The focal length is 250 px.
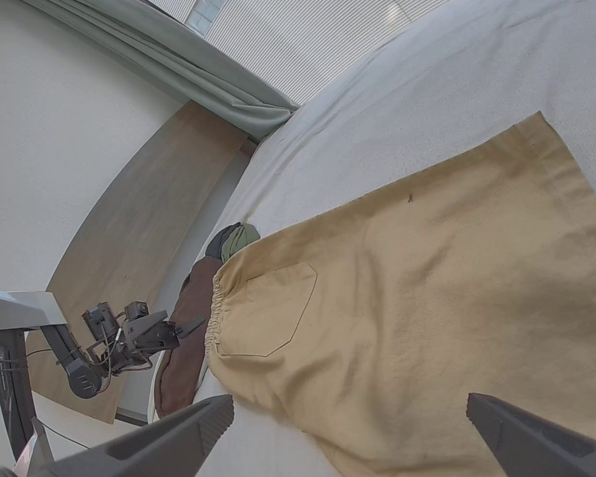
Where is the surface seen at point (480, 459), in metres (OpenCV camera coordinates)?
(0.090, 0.114, 0.077)

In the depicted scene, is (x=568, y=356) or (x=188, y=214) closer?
(x=568, y=356)

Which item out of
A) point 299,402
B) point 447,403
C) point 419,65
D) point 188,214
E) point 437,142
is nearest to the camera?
point 447,403

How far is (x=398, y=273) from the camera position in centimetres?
18.3

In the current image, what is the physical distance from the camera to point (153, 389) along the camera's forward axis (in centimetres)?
68.5

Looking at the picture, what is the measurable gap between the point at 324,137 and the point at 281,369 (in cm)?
52.7

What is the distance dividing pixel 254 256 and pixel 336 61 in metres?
1.19

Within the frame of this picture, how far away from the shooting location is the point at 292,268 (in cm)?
31.4

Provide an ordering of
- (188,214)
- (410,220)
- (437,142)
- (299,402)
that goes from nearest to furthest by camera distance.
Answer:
(299,402), (410,220), (437,142), (188,214)

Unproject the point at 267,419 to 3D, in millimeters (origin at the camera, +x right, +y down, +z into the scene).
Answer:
(-41, 192, 234)

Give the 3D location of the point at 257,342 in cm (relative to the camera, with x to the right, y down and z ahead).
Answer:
(-4.6, 10.9, 25.7)

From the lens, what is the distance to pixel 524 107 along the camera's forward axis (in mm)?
169

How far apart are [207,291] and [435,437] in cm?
52.0

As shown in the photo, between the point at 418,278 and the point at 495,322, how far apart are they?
6.5 cm

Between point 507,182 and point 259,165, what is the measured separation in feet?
3.14

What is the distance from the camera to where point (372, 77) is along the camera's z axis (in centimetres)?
60.2

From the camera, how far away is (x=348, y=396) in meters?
0.14

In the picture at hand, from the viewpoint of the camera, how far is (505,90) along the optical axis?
20.0cm

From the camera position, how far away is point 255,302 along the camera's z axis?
13.46 inches

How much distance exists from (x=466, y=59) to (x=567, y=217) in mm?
347

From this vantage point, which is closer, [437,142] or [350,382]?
[350,382]

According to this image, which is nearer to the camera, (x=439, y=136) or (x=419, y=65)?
(x=439, y=136)

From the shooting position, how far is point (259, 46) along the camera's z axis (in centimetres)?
112.2
